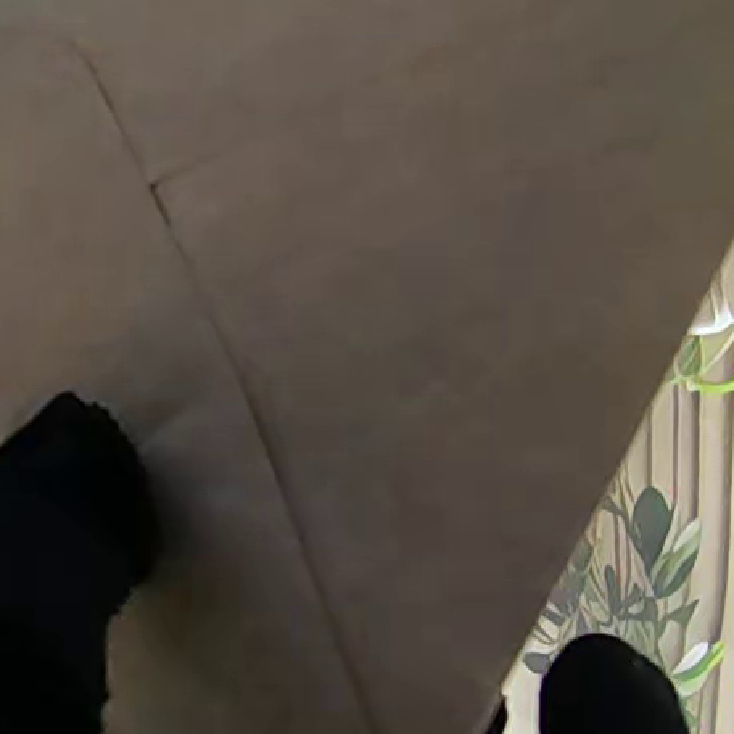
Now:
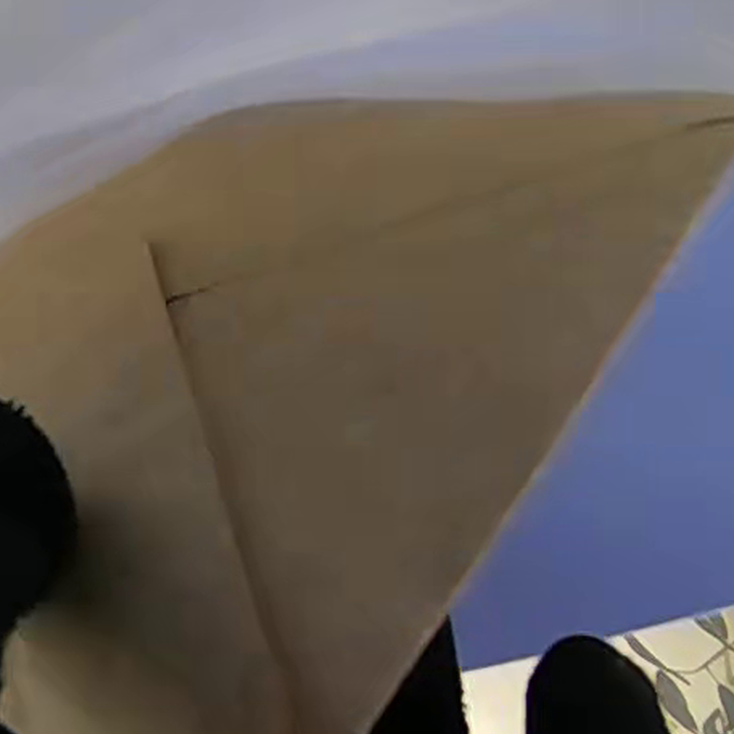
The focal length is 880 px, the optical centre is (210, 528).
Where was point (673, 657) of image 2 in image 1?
hidden
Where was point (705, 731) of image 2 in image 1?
hidden
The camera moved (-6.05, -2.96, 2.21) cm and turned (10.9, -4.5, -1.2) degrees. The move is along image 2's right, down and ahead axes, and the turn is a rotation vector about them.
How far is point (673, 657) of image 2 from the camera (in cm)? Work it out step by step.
Same point in image 1: hidden, so can't triangulate
Depth ≈ 72.8 cm
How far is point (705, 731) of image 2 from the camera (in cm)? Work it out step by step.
Same point in image 1: hidden, so can't triangulate
Depth ≈ 69.9 cm
